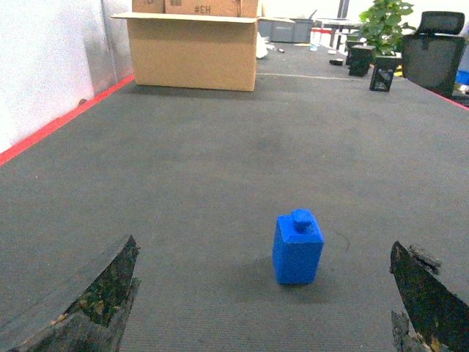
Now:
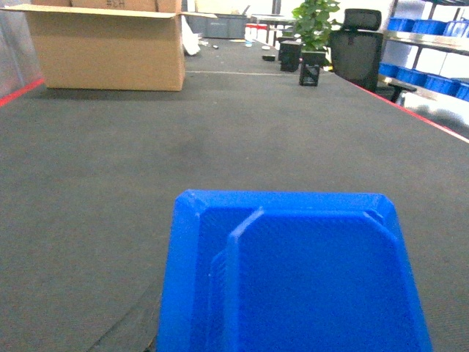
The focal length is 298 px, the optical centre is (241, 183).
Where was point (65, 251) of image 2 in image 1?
[171, 220]
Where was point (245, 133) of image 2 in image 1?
[319, 133]
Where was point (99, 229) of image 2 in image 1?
[196, 206]
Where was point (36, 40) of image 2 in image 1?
[133, 43]
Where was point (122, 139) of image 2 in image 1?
[205, 132]
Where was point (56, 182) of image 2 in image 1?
[155, 165]
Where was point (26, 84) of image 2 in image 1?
[119, 81]
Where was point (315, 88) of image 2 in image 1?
[387, 93]
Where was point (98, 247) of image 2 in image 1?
[198, 220]
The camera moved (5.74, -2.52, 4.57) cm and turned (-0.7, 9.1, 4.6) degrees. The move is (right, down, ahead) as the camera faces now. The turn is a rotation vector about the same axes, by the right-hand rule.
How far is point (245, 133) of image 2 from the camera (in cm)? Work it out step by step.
Same point in image 1: (319, 133)
Lens distortion: small
Without the rotation = (319, 133) rotated by (0.7, -9.1, -4.6) degrees = (266, 127)
Shift in x = 266 - 245 = 21 px
Pixels from centre = 266 - 241 = 25 px
Depth = (focal length * move right - pixels from centre * move ahead) / shift = (298 * 5.74 - 25 * 4.57) / 21 = (1710.52 - 114.25) / 21 = 1596.27 / 21 = 76.0 cm
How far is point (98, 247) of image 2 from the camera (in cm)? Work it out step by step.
Same point in image 1: (198, 220)
Lens distortion: small
Without the rotation = (198, 220) rotated by (0.7, -9.1, -4.6) degrees = (151, 223)
Shift in x = 151 - 98 = 53 px
Pixels from centre = 151 - 241 = -90 px
Depth = (focal length * move right - pixels from centre * move ahead) / shift = (298 * 5.74 - (-90) * 4.57) / 53 = (1710.52 - (-411.3)) / 53 = 2121.82 / 53 = 40.0 cm
